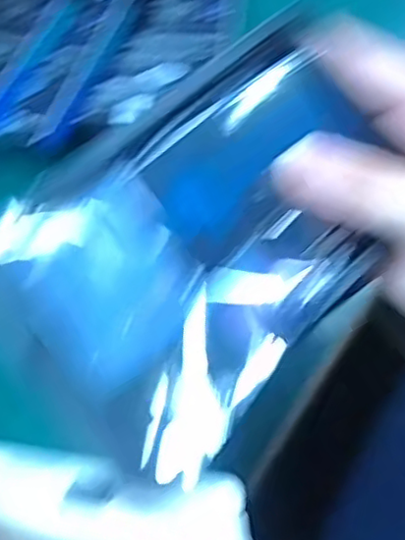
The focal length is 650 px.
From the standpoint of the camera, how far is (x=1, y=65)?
0.432m

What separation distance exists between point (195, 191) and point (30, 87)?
251 mm

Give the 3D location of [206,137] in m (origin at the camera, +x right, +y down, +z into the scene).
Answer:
(0.002, -0.047, 0.229)

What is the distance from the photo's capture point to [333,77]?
245mm

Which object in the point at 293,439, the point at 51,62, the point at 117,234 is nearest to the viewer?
the point at 117,234

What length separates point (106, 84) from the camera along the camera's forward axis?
436 millimetres

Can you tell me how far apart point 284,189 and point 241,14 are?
0.260 meters

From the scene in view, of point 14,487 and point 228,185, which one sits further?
point 228,185

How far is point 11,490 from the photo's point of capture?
18.7 centimetres

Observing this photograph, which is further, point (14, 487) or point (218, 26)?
point (218, 26)

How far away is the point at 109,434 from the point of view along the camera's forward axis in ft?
0.674

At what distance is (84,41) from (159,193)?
0.252 metres

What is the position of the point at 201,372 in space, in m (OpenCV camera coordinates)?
(0.000, 0.031, 0.193)

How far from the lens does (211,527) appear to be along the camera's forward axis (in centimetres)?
19.3

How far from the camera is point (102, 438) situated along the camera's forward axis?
8.05 inches

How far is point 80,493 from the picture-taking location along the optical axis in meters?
0.188

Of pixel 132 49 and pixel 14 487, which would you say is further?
pixel 132 49

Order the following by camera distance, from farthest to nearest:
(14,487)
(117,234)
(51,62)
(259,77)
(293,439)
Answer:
(51,62), (293,439), (259,77), (117,234), (14,487)

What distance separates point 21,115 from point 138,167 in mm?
240

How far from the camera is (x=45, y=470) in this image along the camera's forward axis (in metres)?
0.195

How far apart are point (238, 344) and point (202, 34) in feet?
0.993

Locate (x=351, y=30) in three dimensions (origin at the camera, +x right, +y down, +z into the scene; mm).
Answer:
(57, -92, 249)
